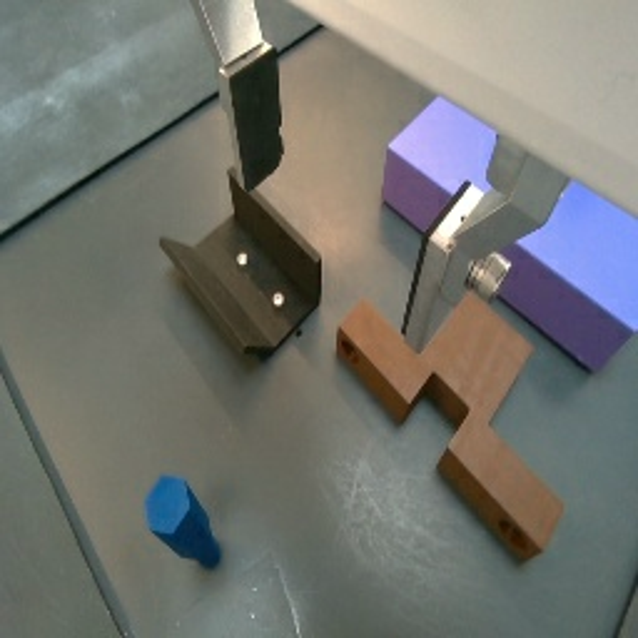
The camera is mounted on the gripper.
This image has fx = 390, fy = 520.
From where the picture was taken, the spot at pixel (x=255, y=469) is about 12 inches away.
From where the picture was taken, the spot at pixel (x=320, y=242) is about 15 inches away.
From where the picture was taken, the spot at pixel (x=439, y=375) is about 12 inches away.
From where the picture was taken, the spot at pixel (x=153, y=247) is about 15 inches away.
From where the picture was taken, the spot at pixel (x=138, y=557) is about 10 inches away.
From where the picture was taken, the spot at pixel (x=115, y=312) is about 14 inches away.
